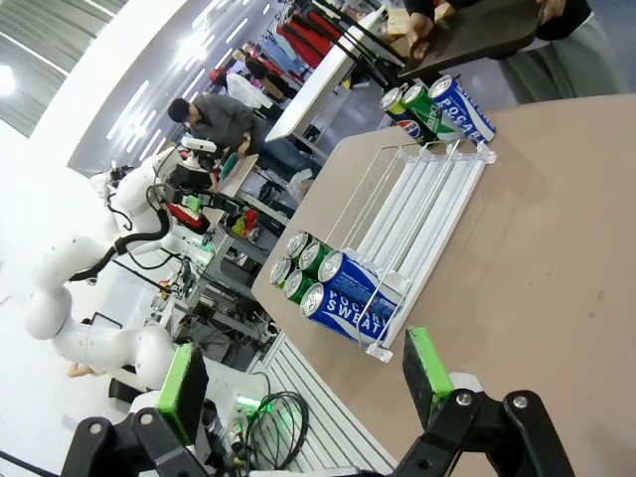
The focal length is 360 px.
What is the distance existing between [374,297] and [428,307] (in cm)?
8.2

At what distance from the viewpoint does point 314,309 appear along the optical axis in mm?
478

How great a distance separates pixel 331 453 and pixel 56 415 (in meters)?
3.235

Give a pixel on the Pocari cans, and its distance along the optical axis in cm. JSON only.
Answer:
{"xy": [354, 298], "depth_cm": 50.3}

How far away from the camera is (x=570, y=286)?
333 millimetres

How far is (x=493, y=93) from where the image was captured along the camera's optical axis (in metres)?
2.077

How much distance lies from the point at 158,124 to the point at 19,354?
3303mm

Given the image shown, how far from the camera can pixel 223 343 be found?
11.111 feet

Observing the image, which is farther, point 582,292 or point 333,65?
point 333,65

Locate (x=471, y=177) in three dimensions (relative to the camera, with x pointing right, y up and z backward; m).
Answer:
(0.251, 0.113, -0.550)

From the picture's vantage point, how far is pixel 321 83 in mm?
2027

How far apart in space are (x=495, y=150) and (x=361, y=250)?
0.324 m

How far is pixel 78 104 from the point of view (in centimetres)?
311.9

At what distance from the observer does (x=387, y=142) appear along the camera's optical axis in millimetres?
886

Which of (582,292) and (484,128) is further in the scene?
(484,128)

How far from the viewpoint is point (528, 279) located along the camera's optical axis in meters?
0.387

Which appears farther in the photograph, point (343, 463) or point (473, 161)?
point (343, 463)

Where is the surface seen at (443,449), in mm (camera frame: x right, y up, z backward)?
(34, -55, -83)
